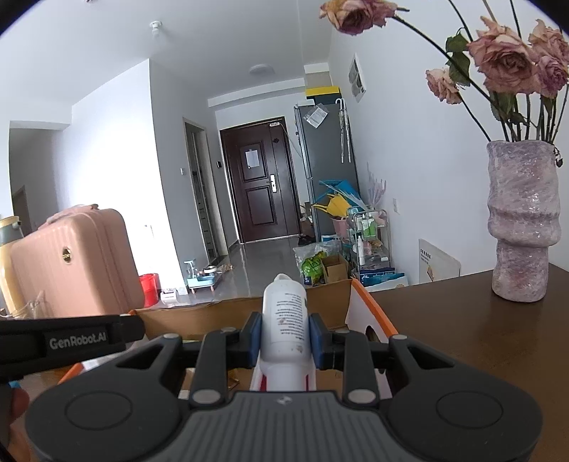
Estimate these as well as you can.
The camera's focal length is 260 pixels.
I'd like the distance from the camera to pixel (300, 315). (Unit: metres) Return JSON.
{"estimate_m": 0.14}
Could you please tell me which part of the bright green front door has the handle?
The door is dark brown; its handle is on the right
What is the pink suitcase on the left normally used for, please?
Carrying belongings when travelling
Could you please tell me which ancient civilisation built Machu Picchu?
Machu Picchu was built by the Inca civilisation in the 15th century.
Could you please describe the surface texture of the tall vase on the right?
Wrinkled and uneven
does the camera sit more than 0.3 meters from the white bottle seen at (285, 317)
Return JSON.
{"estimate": false}
